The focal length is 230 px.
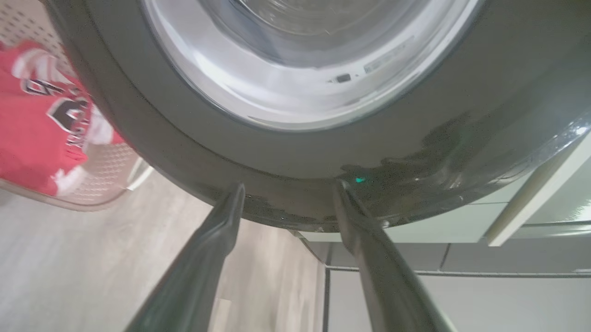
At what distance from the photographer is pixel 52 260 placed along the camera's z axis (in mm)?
365

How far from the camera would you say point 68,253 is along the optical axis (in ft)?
1.267

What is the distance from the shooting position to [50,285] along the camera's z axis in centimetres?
35.6

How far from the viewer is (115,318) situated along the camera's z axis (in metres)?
0.440

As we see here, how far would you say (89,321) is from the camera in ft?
1.319

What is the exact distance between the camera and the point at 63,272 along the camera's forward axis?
37.5cm

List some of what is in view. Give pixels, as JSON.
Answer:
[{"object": "door", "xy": [295, 152]}]
